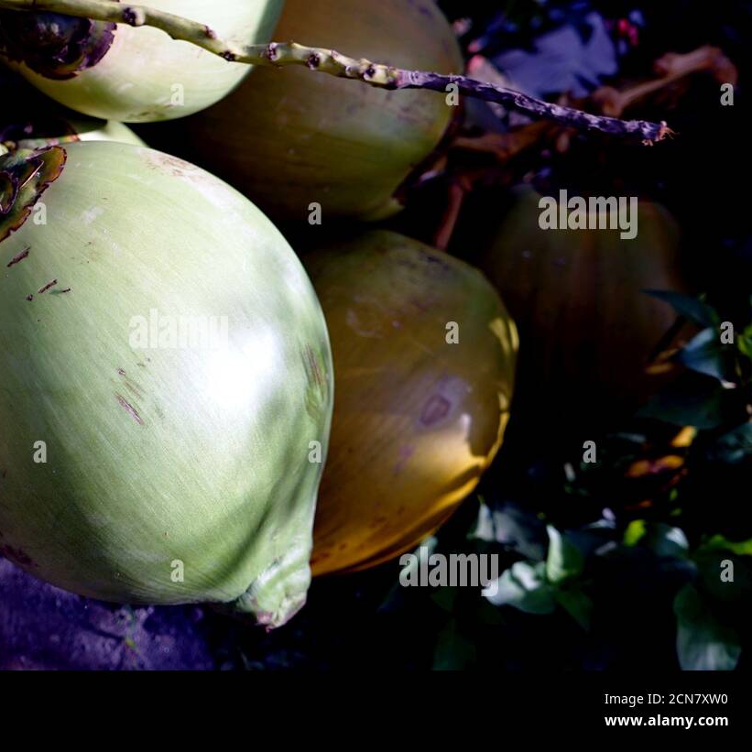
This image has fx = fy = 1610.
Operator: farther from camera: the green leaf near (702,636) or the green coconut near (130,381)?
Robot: green leaf
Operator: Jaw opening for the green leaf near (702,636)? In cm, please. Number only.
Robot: 2.7
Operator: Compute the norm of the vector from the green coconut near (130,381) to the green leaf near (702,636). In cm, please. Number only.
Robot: 36.6
